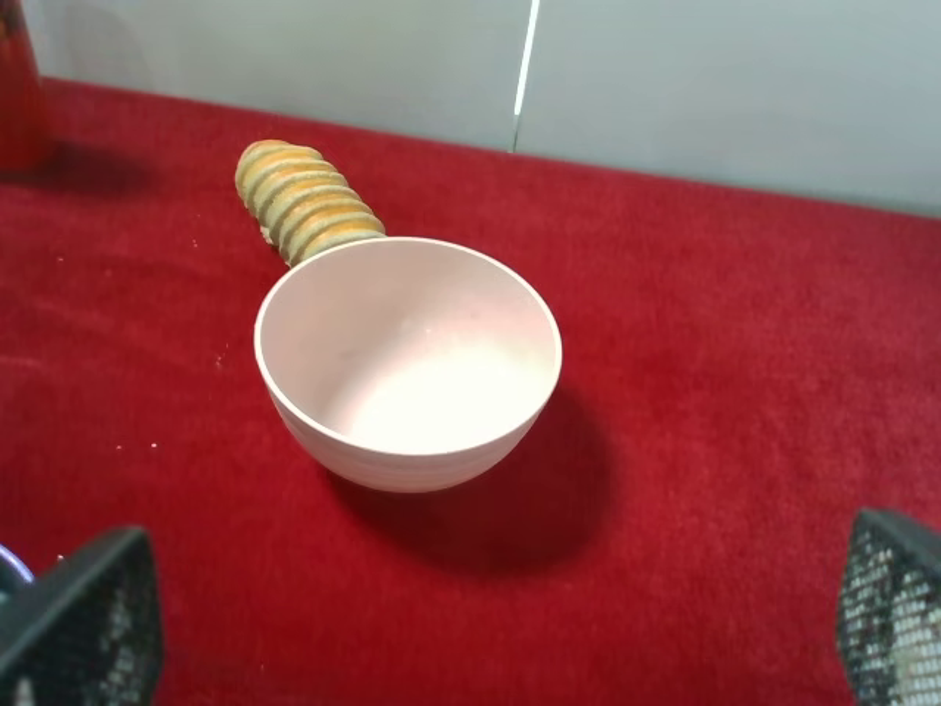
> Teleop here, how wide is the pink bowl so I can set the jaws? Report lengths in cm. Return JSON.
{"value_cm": 14}
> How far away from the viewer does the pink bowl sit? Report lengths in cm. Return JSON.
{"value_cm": 50}
